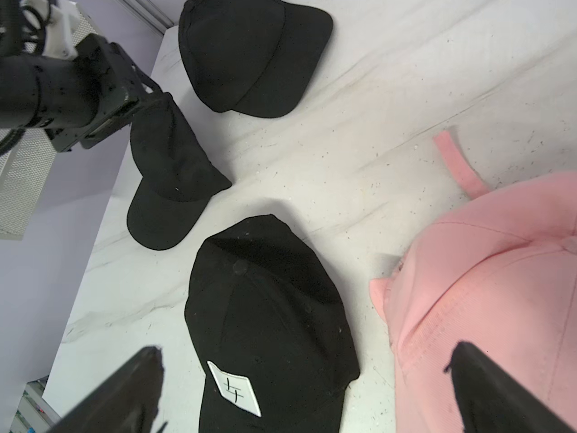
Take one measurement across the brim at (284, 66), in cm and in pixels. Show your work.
Real size ~ 17.1 cm
Edges: (260, 117), (313, 7)
Size in pixels = sqrt((313 - 260)**2 + (117 - 7)**2) = 122 px
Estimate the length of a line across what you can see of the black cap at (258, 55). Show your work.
Real size ~ 21.2 cm
Edges: (181, 14), (309, 82)
Size in pixels = sqrt((309 - 181)**2 + (82 - 14)**2) = 145 px
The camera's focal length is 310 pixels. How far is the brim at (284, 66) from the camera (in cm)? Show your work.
Distance from the camera = focal length * real size / size in pixels = 310 * 17.1 / 122 = 43.5 cm
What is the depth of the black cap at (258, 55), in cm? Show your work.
Distance from the camera = focal length * real size / size in pixels = 310 * 21.2 / 145 = 45.3 cm
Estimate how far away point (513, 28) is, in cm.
31.8
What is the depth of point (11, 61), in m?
0.22
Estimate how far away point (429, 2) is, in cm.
37.7
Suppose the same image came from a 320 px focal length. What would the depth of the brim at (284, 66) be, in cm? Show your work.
Distance from the camera = focal length * real size / size in pixels = 320 * 17.1 / 122 = 44.9 cm
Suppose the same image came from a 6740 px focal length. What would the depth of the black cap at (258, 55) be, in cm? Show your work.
Distance from the camera = focal length * real size / size in pixels = 6740 * 21.2 / 145 = 985.4 cm
